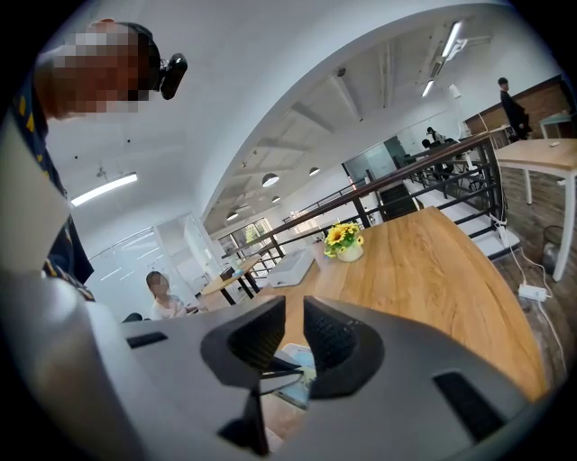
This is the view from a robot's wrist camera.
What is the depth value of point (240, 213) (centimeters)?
550 centimeters.

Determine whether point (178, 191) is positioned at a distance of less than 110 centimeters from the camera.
No.

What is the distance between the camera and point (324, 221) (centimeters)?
Estimated at 573 centimeters.

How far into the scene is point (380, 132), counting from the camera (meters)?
About 4.01 meters from the camera.

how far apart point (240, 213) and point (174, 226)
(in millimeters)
Looks like 2883 millimeters.

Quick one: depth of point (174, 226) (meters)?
2.77 meters, roughly.

